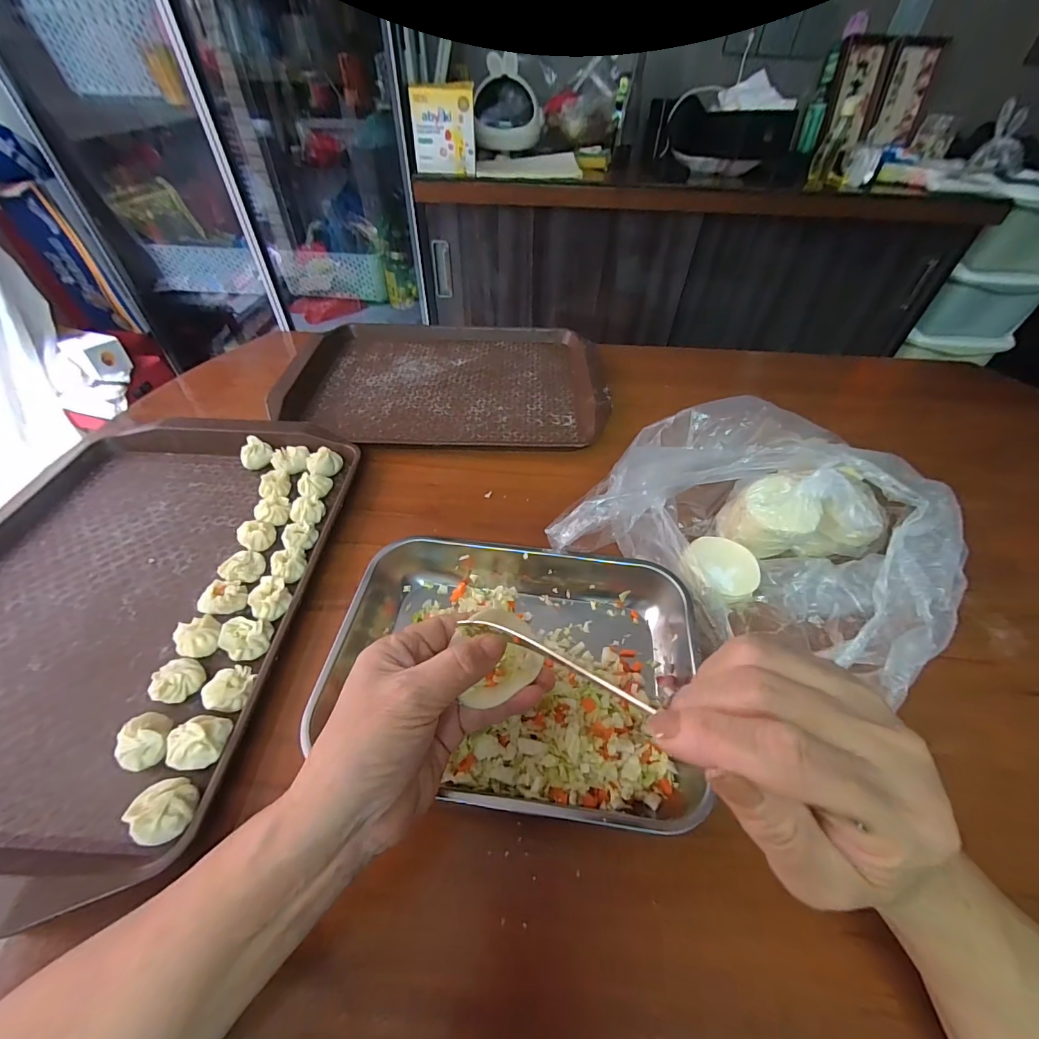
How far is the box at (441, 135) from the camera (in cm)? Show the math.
Edges: (444, 83), (444, 176)
Physical size ≈ 21.5 cm
Apparent size = 176 - 83 = 93 px
Focal length ≈ 440 px
Distance = focal length · physical size / apparent size = 440 · 21.5 / 93 = 101.7 cm
